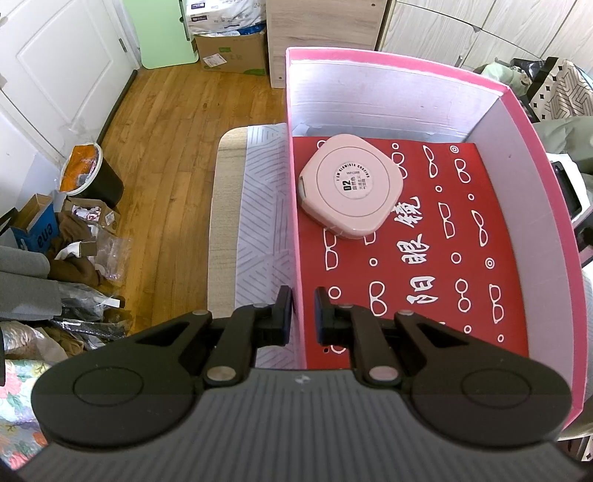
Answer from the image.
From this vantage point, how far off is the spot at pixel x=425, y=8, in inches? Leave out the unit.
27.8
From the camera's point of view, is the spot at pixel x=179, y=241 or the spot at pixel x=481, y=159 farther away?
spot at pixel x=179, y=241
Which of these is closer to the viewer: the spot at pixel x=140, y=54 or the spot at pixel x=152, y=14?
spot at pixel x=152, y=14
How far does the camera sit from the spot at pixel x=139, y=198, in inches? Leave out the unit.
40.6
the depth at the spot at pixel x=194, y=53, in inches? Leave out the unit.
48.8
